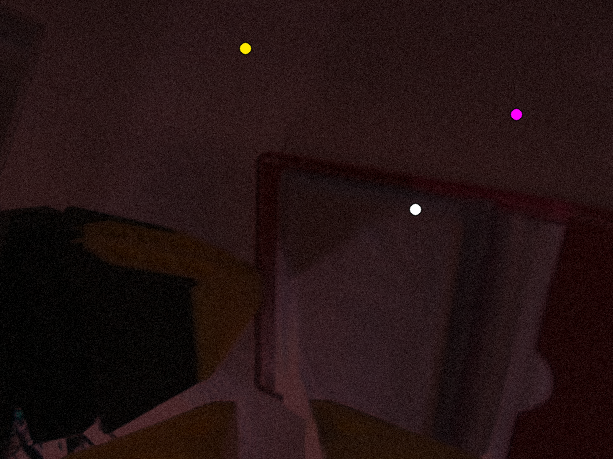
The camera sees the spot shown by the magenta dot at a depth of 0.132 meters.
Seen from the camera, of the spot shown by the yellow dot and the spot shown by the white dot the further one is the spot shown by the yellow dot.
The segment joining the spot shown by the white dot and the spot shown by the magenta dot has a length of 0.035 meters.
